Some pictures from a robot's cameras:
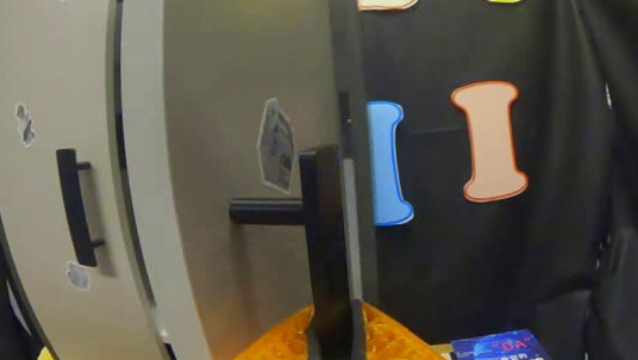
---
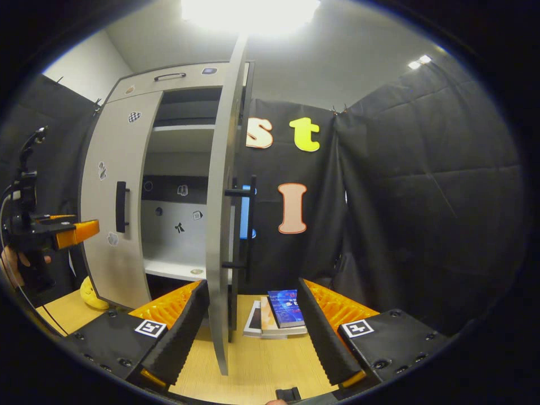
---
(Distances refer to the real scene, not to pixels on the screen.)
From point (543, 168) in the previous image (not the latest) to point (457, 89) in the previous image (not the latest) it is 33cm.
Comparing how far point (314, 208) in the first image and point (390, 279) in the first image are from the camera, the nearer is point (314, 208) in the first image.
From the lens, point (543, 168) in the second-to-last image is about 88cm away.
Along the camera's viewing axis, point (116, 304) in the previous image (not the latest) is 40cm out.
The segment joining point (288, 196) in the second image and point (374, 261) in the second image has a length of 64cm.
